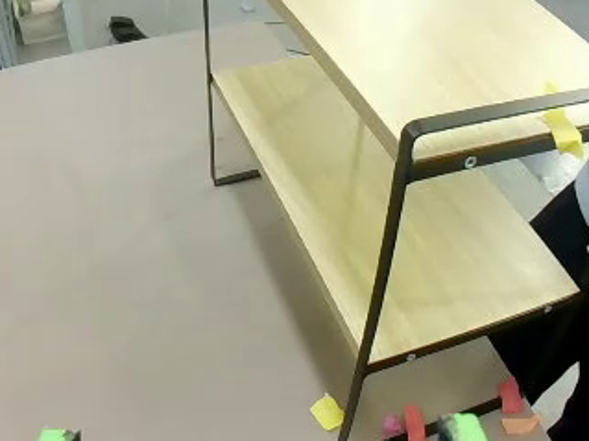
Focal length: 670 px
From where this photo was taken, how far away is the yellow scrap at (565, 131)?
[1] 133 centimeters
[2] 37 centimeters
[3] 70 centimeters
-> 2
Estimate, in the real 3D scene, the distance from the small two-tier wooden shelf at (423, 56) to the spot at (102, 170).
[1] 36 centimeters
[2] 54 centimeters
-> 2
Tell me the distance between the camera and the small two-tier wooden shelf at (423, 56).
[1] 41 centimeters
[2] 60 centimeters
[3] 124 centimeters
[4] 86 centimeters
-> 1
